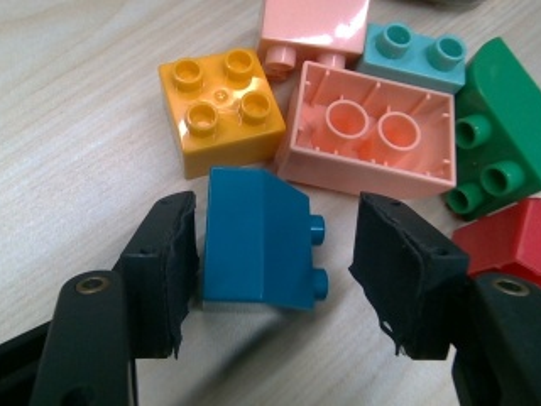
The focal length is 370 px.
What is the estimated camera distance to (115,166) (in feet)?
0.38

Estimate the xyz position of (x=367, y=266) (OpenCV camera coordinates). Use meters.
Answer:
(0.023, 0.015, 0.088)

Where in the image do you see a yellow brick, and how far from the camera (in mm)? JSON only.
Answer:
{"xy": [220, 109], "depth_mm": 109}

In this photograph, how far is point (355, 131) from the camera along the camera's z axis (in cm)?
11.5

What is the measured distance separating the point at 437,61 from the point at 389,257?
6.8cm

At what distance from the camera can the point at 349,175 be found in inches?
4.36

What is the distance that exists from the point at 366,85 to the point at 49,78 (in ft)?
0.35

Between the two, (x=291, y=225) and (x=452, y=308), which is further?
(x=291, y=225)

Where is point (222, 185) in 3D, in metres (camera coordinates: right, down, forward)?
(-0.011, -0.004, 0.086)

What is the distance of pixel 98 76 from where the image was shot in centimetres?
12.8

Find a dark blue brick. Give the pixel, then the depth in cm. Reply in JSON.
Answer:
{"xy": [256, 237], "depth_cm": 8.1}

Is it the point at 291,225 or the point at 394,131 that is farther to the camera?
the point at 394,131

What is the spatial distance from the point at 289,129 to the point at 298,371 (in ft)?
0.23

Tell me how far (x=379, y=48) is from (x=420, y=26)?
65mm

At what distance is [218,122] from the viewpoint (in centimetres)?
10.4

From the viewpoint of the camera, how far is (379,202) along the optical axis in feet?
0.29

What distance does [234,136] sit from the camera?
10.6 centimetres

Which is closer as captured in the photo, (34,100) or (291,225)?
(291,225)

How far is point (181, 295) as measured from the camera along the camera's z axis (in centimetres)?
7.8
